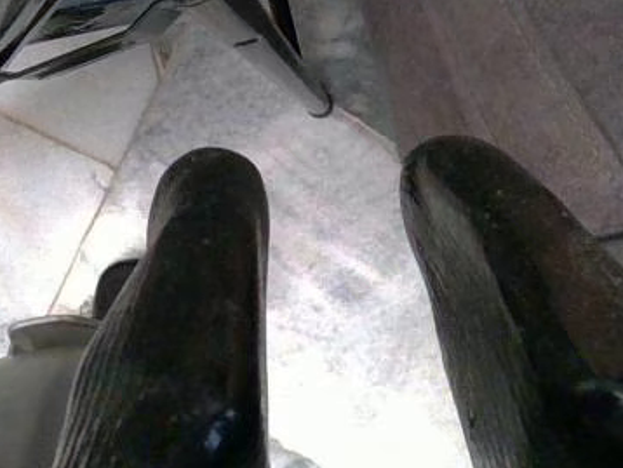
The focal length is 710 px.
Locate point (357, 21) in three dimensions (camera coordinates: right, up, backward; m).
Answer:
(0.043, 0.199, -0.646)

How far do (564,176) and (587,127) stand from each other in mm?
22

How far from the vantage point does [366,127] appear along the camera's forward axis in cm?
65.5

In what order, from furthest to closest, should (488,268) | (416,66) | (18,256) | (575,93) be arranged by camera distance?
(18,256), (416,66), (575,93), (488,268)

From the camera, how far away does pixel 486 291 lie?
0.074m

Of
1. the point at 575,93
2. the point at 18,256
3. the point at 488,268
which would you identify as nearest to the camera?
the point at 488,268

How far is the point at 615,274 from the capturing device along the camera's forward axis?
6.9cm

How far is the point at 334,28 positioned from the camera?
64.6 cm

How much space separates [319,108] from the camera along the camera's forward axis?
590 millimetres

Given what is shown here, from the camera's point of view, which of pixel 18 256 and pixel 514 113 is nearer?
pixel 514 113

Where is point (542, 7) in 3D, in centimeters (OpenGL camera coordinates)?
(9.0, 8.9, -27.4)

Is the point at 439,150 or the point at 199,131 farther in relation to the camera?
the point at 199,131

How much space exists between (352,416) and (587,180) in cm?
42.7

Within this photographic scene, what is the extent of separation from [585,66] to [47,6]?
199 millimetres

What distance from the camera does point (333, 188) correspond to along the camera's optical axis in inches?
25.74

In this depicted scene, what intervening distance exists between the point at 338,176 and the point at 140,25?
1.436 feet

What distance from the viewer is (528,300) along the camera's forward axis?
67mm

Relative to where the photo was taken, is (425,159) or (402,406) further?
(402,406)

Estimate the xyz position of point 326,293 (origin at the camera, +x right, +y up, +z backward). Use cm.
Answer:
(1.3, -5.2, -65.6)

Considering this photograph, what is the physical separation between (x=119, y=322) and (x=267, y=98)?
594 millimetres

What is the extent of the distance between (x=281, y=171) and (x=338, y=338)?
161mm

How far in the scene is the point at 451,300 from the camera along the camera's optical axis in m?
0.089

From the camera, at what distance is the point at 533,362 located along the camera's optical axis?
65 millimetres
